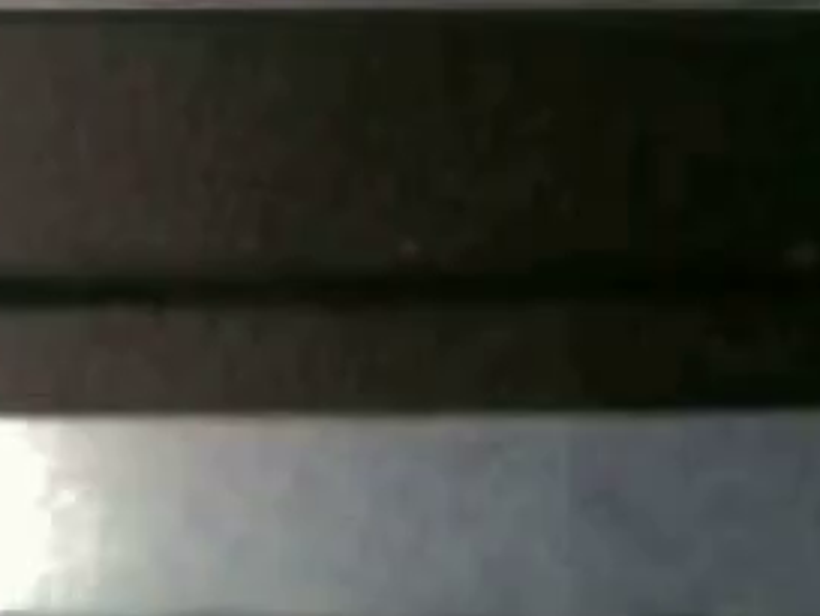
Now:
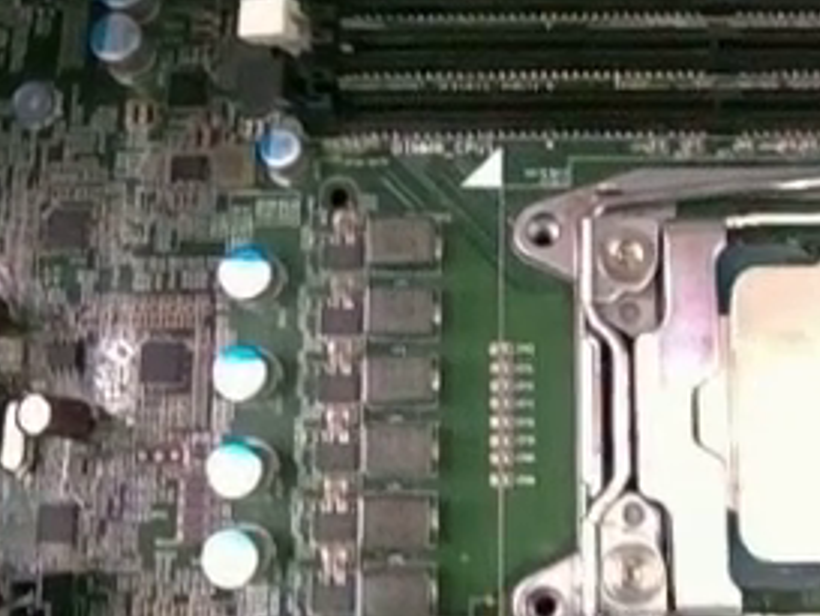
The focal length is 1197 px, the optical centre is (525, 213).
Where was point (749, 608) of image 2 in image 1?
out of view
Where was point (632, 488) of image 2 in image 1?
out of view
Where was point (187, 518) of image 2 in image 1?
out of view
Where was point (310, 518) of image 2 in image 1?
out of view
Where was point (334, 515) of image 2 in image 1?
out of view
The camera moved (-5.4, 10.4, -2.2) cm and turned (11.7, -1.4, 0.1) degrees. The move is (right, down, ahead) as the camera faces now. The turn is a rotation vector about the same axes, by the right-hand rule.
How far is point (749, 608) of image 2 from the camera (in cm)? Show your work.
In image 1: out of view, so can't triangulate
Depth ≈ 17.0 cm
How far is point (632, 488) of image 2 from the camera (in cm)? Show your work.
In image 1: out of view, so can't triangulate
Depth ≈ 17.4 cm
